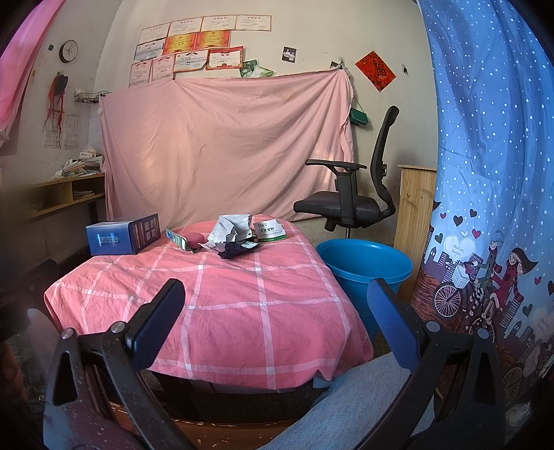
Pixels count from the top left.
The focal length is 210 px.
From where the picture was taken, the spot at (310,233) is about 1.6 m away.
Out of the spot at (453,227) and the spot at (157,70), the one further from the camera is the spot at (157,70).
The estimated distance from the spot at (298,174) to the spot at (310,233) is 0.5 m.
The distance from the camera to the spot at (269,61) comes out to 1.2 m.
